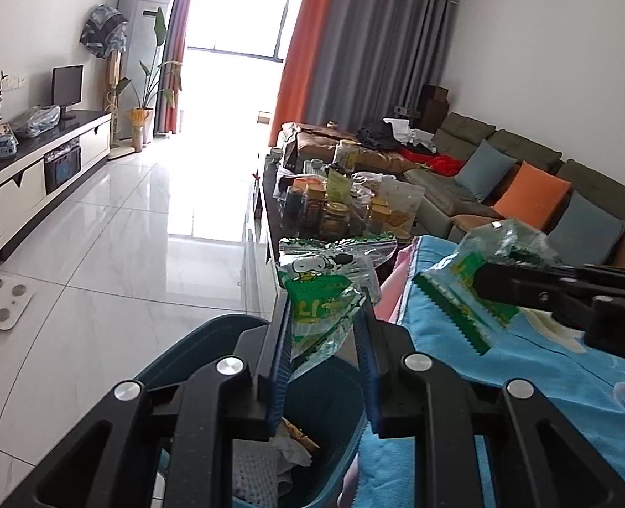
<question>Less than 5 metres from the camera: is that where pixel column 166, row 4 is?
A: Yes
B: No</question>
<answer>A: Yes</answer>
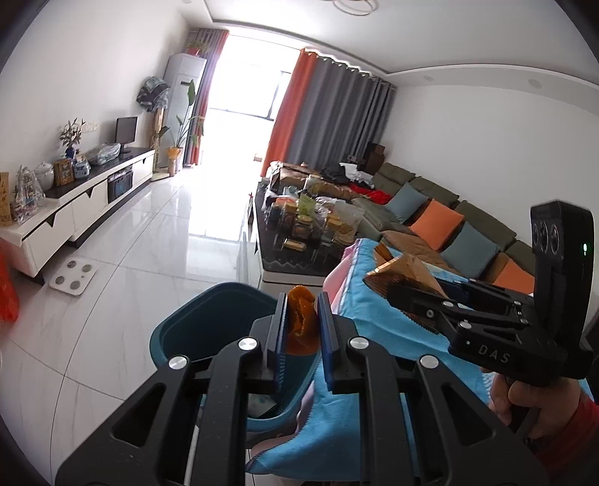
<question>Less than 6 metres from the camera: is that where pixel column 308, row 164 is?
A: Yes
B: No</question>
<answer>A: Yes</answer>
